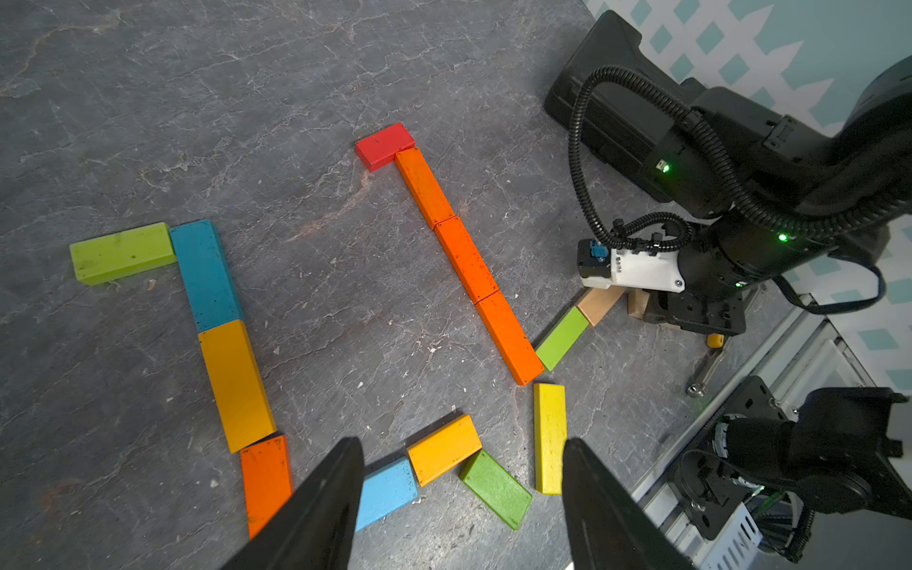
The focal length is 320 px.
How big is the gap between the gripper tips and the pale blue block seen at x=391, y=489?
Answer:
It's 197 millimeters.
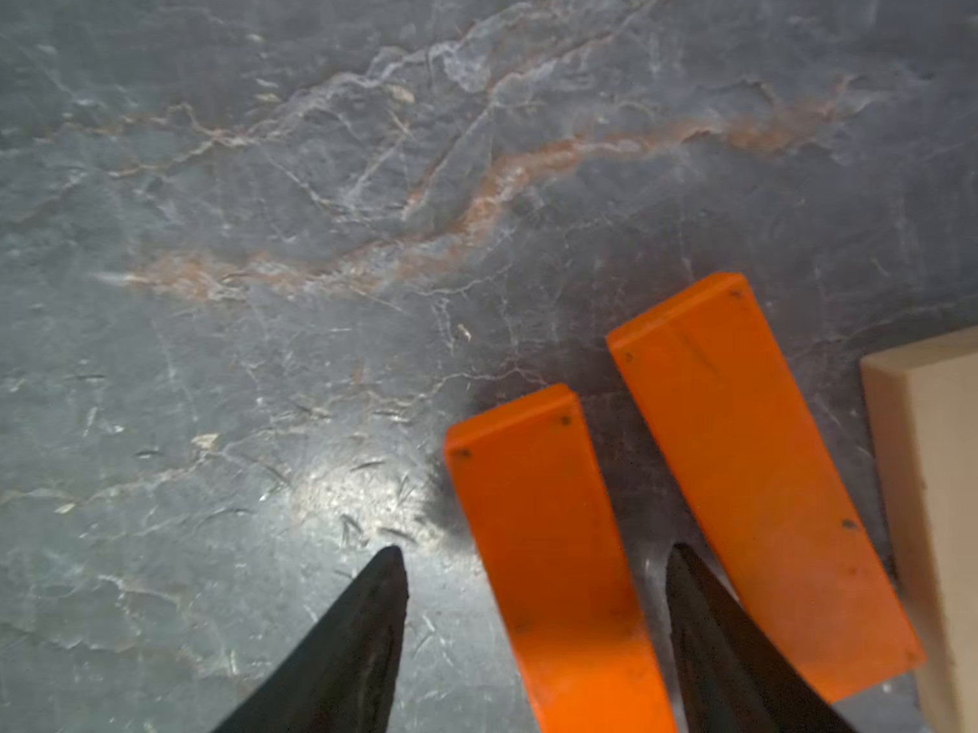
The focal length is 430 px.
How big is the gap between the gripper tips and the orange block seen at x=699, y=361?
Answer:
It's 57 millimeters.
